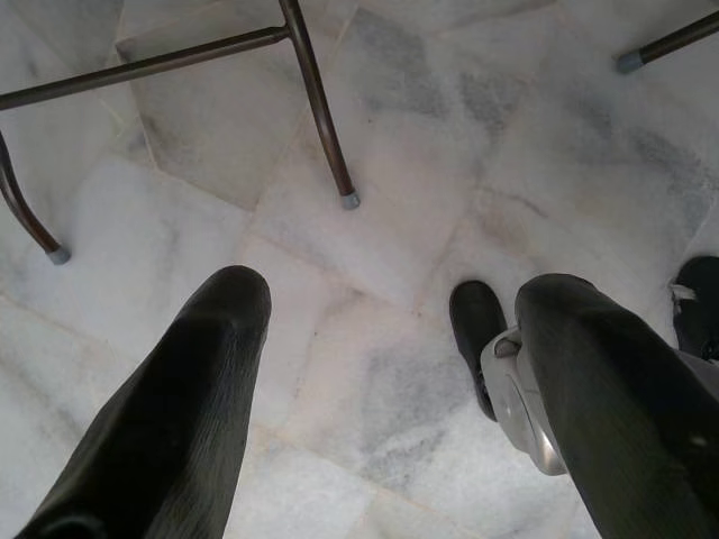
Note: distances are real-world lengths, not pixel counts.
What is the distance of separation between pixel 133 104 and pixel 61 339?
38.3 centimetres

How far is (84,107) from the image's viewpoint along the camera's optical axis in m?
0.71

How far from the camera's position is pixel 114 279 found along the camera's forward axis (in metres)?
0.70

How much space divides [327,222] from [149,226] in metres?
0.28

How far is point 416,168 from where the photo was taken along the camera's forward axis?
649 mm

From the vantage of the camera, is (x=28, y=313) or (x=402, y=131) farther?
(x=28, y=313)

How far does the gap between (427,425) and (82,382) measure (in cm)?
53.3

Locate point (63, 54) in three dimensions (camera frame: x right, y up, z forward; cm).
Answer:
(-45.3, 32.5, 68.8)

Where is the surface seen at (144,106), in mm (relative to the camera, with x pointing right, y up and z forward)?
(-336, 250, 700)

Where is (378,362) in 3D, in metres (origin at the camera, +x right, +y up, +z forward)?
(0.021, -0.132, 0.649)

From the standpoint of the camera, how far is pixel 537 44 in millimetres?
631

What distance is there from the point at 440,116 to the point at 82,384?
0.68 meters

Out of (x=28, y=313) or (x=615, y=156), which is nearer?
(x=615, y=156)

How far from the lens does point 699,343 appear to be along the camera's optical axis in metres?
0.59

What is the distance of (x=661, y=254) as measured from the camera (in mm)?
610

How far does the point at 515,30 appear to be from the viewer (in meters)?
0.64

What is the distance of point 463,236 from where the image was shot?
638 millimetres

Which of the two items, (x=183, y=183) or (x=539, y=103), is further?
(x=183, y=183)

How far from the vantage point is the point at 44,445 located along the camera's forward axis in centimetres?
72.0

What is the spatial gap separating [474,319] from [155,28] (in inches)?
24.30

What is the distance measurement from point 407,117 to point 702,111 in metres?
0.39
